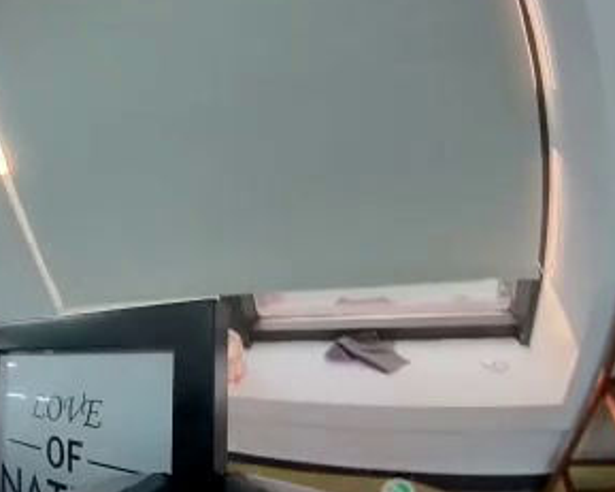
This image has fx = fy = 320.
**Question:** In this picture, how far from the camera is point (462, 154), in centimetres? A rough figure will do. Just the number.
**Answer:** 94

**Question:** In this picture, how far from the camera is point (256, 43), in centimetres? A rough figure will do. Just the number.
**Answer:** 92

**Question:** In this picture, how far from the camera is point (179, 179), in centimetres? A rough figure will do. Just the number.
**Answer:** 106

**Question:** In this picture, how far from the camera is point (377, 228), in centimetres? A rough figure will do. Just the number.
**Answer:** 103

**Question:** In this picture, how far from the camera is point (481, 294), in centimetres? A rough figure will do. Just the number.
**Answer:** 131

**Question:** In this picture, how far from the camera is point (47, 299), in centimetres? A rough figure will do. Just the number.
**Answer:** 133

